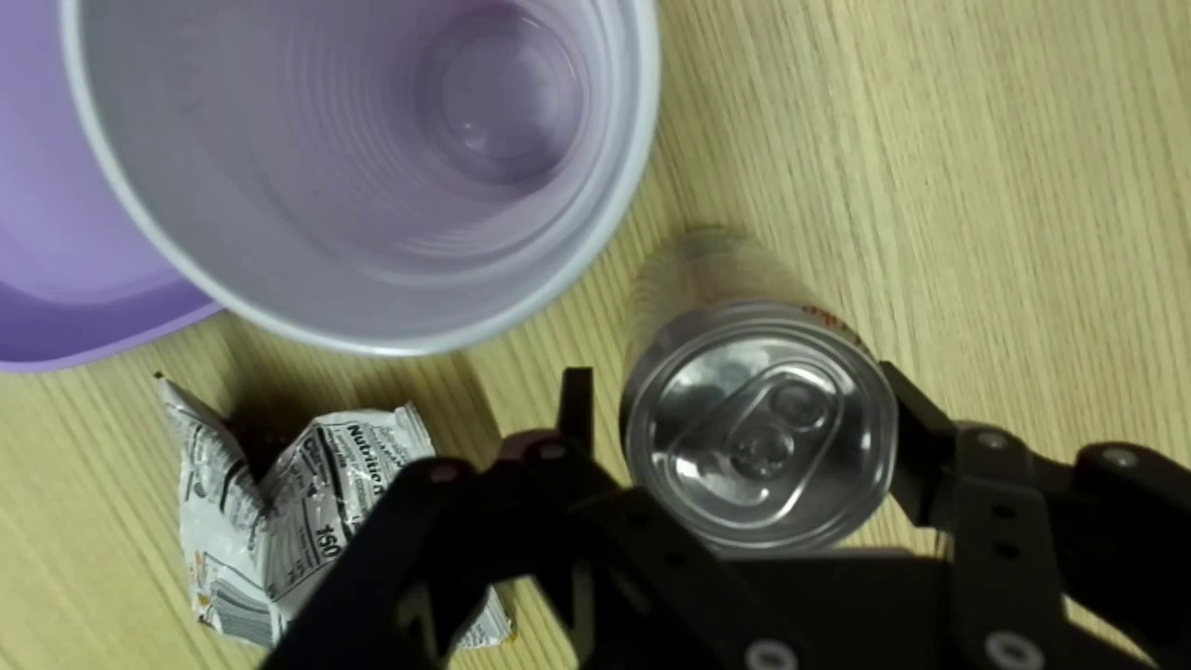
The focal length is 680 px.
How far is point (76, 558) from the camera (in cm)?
27.5
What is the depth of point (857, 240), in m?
0.227
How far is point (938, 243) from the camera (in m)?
0.225
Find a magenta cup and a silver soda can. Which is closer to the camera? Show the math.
Magenta cup: at (364, 187), depth ≈ 16.7 cm
Silver soda can: at (759, 457), depth ≈ 14.0 cm
Compare the depths: 14.0 < 16.7
Answer: silver soda can
